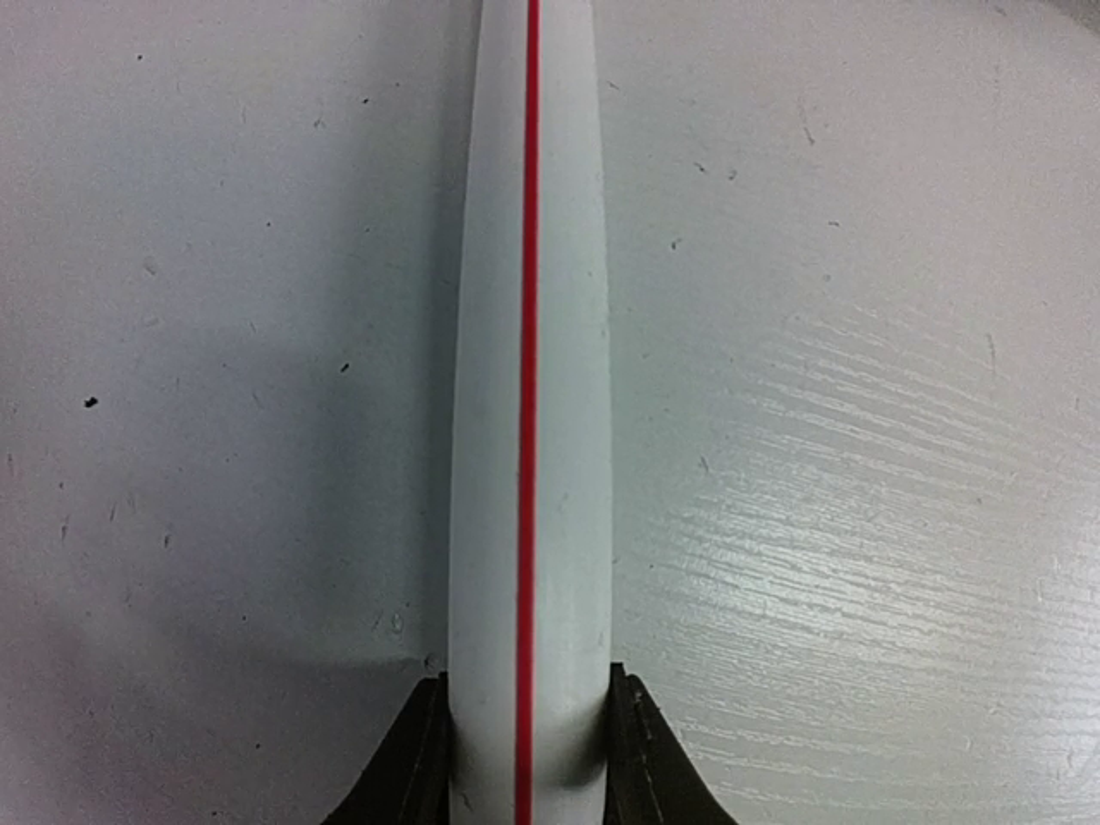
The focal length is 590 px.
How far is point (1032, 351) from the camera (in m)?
0.11
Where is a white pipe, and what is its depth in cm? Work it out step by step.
Pixel: (568, 391)
Endpoints: (456, 411), (609, 413)
Size in the image = sqrt((609 - 456)^2 + (413 - 411)^2) = 153 px
True size: about 2.8 cm
Depth = focal length * true size / size in the image = 590 * 2.8 / 153 = 10.8 cm
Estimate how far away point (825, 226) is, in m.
0.12
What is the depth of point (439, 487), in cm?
10.7
